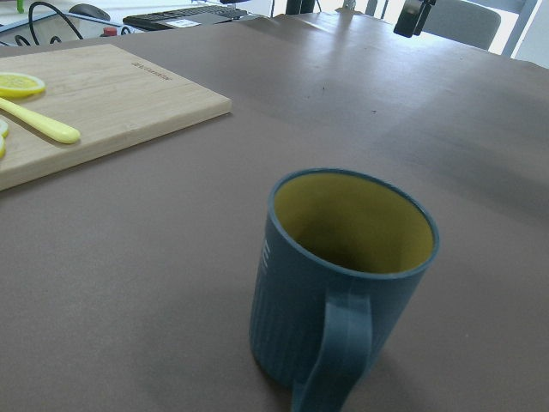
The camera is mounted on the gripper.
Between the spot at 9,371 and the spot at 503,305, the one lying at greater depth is the spot at 503,305.
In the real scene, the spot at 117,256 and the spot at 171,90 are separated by 26.8 cm, point to point.
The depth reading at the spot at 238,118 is 48.5 cm.
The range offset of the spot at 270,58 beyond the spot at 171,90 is 23.5 cm.
